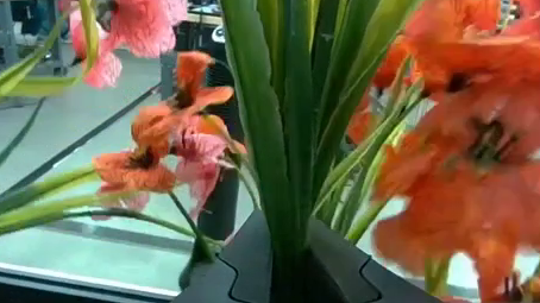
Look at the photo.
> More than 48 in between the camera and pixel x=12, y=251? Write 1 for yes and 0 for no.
1
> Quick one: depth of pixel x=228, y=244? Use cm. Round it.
8 cm.
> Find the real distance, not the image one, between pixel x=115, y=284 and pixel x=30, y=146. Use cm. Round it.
The distance is about 230 cm.
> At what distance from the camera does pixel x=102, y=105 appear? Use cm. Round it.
It's 306 cm away.
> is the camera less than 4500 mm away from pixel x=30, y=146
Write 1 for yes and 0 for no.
1
